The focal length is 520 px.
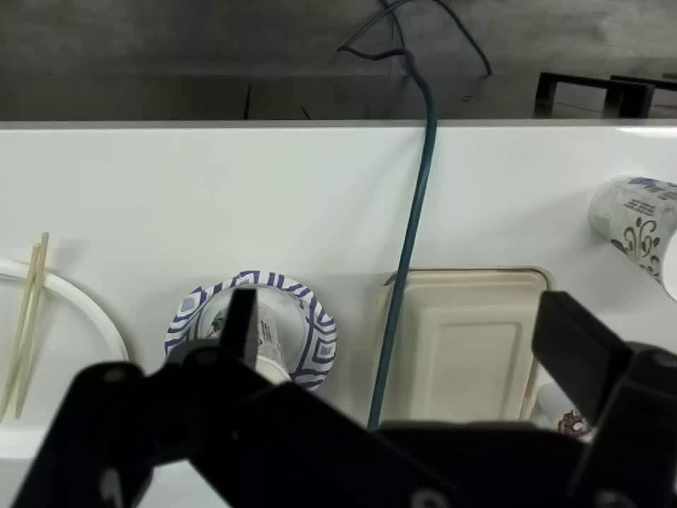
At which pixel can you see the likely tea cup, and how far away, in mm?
[270,339], 417 mm

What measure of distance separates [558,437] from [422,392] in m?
0.369

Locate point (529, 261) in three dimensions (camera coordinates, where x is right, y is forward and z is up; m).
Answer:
(0.182, 0.510, -0.007)

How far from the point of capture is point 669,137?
0.479m

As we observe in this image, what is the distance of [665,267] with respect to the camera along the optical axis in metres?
0.395

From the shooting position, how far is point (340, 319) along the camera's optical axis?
1.648 ft

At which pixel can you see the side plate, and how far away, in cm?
(324, 345), 46.9 cm

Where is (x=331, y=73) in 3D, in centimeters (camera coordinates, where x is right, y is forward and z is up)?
(-1.7, 121.8, 42.3)

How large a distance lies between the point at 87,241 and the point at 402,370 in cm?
29.5

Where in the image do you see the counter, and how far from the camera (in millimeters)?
(125, 197), 425 millimeters

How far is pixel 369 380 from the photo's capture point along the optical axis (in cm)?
53.4

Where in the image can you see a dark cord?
(424, 162)

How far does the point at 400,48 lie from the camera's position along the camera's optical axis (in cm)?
121.6

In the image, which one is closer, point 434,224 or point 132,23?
point 434,224

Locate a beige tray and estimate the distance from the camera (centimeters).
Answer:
(474,339), 44.5 centimeters

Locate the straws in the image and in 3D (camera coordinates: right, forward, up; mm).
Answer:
[28, 322], at (-285, 455, -63)

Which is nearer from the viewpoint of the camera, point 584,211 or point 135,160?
point 135,160

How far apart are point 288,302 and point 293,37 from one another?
879mm

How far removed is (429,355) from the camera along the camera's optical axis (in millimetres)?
442

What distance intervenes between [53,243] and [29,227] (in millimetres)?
23

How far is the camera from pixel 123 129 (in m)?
0.405

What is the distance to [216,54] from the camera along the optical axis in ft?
3.836

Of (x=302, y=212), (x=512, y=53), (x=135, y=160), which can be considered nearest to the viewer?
(x=135, y=160)
